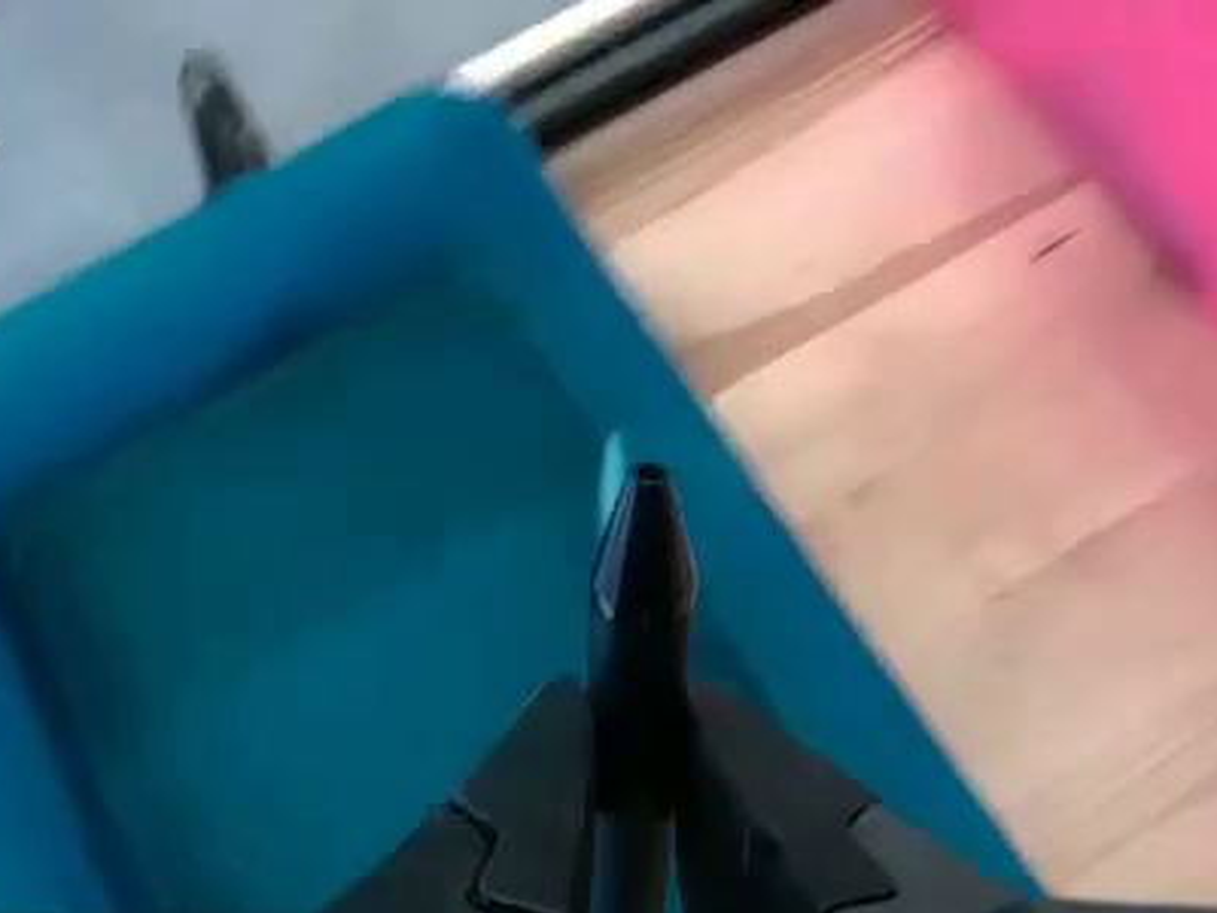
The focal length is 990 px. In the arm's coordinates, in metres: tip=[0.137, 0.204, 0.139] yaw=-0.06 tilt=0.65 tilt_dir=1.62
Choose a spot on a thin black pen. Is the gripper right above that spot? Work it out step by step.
Thin black pen: pixel (625, 731)
Going straight down, the gripper lands at: (639, 728)
Offset right in the image ≈ -0.001 m
Offset up in the image ≈ -0.003 m
Image right, in the arm's axes = (cos(yaw), sin(yaw)) = (cos(-0.06), sin(-0.06)) = (0.998, -0.060)
Image up, in the arm's axes = (-sin(yaw), cos(yaw)) = (0.060, 0.998)
Move = offset right × image right + offset up × image up = -0.001 × (0.998, -0.060) + (-0.003) × (0.060, 0.998) = (-0.001, -0.003) m
Goal = tip + move = (0.137, 0.204) + (-0.001, -0.003) = (0.136, 0.201) m
Distance to move = √((-0.001)² + (-0.003)²) = 0.003 m
Lined up (within 0.02 m)? 0.003 < 0.02, so yes
